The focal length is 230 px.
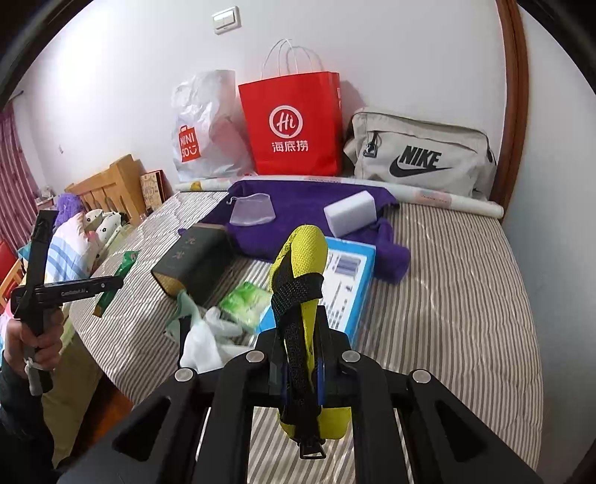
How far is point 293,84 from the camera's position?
41.7 cm

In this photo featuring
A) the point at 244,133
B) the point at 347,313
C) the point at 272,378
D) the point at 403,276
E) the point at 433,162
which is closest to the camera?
the point at 272,378

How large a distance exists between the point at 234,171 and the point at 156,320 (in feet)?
1.45

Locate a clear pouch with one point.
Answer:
(253, 209)

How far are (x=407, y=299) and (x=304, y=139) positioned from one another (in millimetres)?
427

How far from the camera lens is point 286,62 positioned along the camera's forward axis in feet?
1.53

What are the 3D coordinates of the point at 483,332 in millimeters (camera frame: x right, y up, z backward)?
(243, -106, -223)

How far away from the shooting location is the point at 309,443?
6.9 cm

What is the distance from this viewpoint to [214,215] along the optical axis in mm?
438

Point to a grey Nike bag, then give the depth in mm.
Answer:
[421,153], 409 mm

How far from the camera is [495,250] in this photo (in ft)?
1.07

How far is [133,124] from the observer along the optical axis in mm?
703

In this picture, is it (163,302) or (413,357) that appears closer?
(413,357)

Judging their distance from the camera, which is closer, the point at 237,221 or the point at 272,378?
the point at 272,378

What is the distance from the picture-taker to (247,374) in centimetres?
6.7

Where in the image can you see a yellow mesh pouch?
(302, 257)

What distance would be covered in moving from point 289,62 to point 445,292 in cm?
65.1

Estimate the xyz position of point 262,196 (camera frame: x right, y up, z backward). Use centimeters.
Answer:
(-9.1, 12.9, -50.6)

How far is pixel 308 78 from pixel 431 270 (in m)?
0.46

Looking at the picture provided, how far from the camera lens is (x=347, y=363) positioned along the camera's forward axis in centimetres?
7.2
